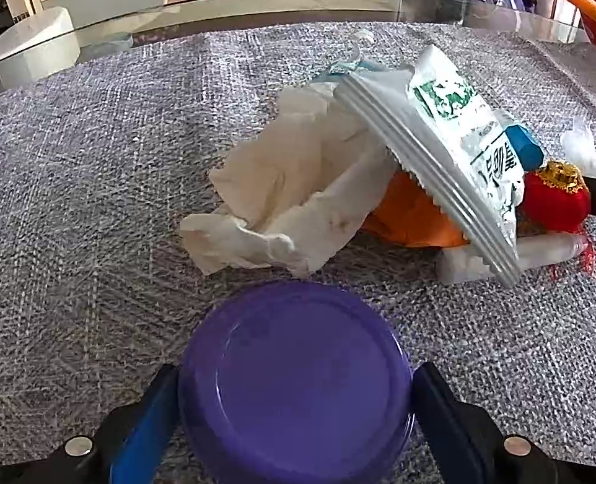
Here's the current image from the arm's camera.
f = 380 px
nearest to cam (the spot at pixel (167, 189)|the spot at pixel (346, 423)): The spot at pixel (346, 423).
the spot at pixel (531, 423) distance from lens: 10.6cm.
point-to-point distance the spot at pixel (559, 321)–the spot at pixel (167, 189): 18.2cm.
